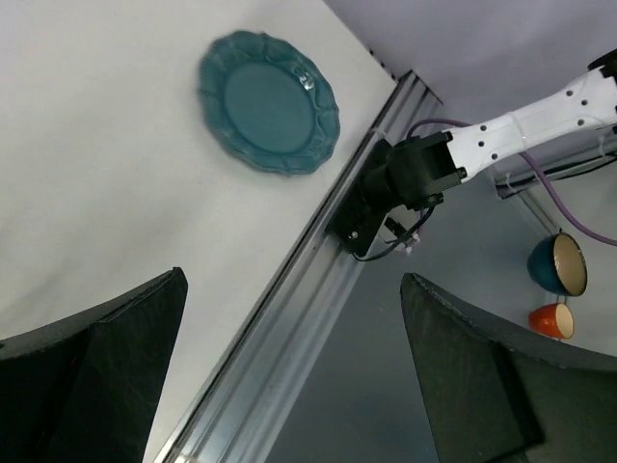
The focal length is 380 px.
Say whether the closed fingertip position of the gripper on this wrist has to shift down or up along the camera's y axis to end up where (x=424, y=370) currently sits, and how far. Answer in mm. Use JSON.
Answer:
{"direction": "down", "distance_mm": 26}

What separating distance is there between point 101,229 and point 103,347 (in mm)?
326

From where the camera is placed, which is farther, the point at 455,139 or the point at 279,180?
the point at 279,180

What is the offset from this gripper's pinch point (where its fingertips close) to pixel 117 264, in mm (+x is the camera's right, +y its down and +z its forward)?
(-184, 13, 226)

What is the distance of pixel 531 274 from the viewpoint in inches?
29.27

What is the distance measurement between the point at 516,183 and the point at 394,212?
33.2 cm

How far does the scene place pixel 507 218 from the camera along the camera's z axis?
0.759 metres

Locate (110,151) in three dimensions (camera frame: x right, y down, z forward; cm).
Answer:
(-20.7, -8.7, 39.5)

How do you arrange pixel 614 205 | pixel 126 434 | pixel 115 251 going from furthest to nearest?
pixel 614 205, pixel 115 251, pixel 126 434

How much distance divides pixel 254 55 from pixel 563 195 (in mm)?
721

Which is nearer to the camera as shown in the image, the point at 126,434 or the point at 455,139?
the point at 126,434

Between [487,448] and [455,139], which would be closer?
[487,448]

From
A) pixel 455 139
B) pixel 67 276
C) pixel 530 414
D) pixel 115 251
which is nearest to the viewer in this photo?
pixel 530 414

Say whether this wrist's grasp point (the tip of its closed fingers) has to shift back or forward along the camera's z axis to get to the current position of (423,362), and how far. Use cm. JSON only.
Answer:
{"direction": "back", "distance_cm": 2.9}

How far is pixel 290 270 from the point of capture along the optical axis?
1.554 feet

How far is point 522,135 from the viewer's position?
1.399ft

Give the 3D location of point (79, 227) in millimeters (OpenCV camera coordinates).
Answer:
(-222, -7, 365)

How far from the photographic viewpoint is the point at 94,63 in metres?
0.407

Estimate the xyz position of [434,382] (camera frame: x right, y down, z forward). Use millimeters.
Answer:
(37, 43, 110)

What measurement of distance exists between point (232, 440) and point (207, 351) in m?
0.095

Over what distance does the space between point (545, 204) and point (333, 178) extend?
1.918 feet

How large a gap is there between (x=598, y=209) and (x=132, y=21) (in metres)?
0.934

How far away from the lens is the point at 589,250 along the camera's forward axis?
0.915 metres

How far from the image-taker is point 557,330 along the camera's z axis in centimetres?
66.6

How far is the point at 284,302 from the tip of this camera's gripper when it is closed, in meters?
0.318

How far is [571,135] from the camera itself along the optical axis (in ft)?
2.090

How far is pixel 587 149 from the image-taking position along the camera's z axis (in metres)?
0.626
